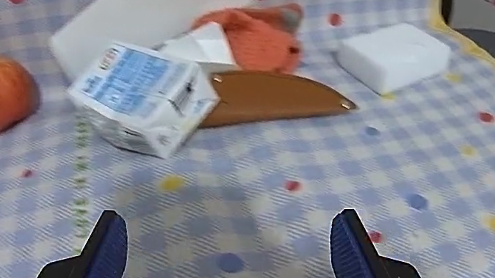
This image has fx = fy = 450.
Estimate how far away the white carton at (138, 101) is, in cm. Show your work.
Real size ~ 8.4 cm
Edge pixels: (103, 137), (180, 61)
Size in pixels = sqrt((180 - 103)**2 + (137 - 61)**2) = 108 px
Distance from the camera = focal length * real size / size in pixels = 450 * 8.4 / 108 = 35.0 cm
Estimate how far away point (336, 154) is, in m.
0.336
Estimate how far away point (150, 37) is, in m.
0.432
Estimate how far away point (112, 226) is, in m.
0.109
